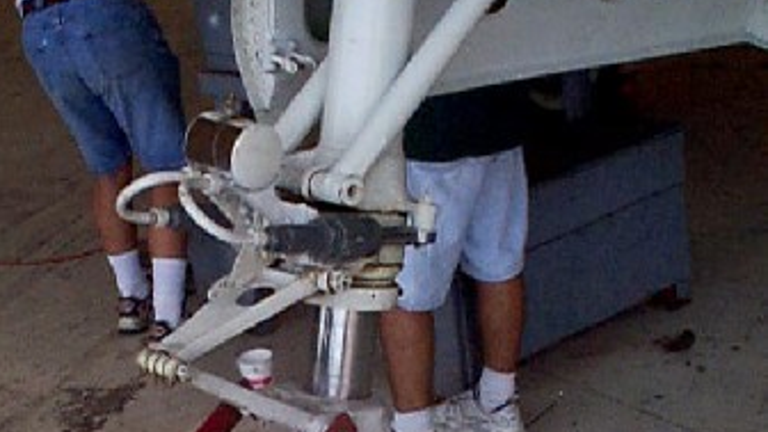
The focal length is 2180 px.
camera range to the metal fitting on strut at pixel (234, 149): 3.58 metres.
est. distance the metal fitting on strut at pixel (234, 149) to the surface at (398, 94): 0.30 metres.
distance from camera to the surface at (645, 40): 4.23 metres.
true distance the surface at (472, 332) to the surface at (645, 40): 1.86 metres.
nearer to lens (the surface at (472, 332) / the surface at (398, 94)): The surface at (398, 94).
the surface at (563, 168) depth value: 6.16 metres.
